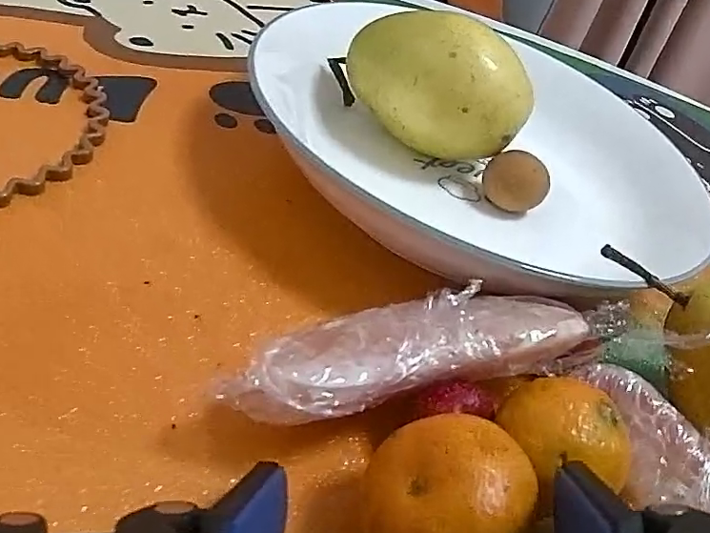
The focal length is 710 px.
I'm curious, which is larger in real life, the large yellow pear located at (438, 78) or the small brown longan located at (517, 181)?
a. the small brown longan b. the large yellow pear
b.
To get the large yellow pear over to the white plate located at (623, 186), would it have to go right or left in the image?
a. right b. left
a.
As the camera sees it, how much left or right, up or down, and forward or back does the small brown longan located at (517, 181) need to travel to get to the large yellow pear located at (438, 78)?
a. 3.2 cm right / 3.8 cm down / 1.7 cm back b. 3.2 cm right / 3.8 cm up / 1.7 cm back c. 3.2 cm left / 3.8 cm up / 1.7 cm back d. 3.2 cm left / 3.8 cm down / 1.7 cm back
c.
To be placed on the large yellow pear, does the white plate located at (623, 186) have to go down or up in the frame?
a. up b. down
a.
